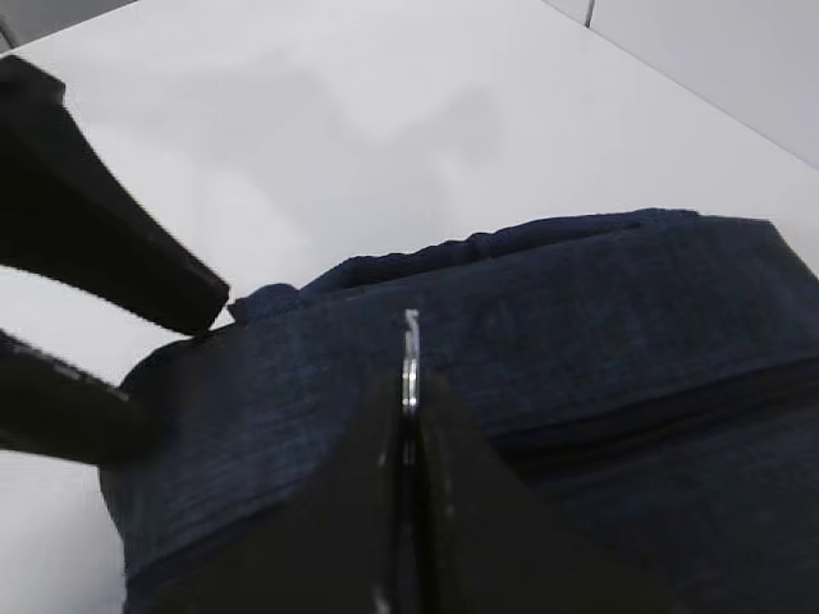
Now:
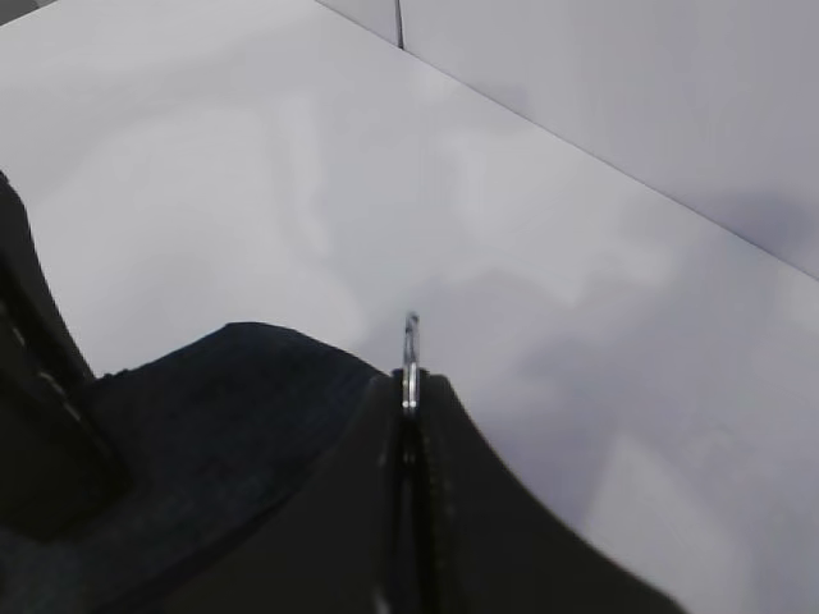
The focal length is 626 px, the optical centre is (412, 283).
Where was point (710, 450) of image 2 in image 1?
out of view
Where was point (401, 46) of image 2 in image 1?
[586, 25]
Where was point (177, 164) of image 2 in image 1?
[383, 115]
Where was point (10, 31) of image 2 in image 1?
out of view
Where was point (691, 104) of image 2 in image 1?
out of view
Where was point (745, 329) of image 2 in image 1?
out of view
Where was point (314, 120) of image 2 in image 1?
[505, 87]
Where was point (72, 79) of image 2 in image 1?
[281, 31]
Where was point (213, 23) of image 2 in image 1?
out of view
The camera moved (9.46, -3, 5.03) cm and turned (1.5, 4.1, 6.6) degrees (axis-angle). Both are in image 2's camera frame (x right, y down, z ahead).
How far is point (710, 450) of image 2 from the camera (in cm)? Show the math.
Match in image 1: out of view, so can't triangulate
Depth by eye ≈ 30.8 cm
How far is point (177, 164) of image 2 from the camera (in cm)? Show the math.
Match in image 1: (383, 115)
Lens distortion: small
Without the rotation = (383, 115) rotated by (-1.5, -4.1, -6.6) degrees = (320, 138)
Shift in x = 320 - 177 = 143 px
Pixels from centre = 320 - 412 = -92 px
Depth = (focal length × move right - pixels from centre × move ahead) / shift = (626 × 9.46 - (-92) × 5.03) / 143 = (5921.96 - (-462.76)) / 143 = 6384.72 / 143 = 44.6 cm
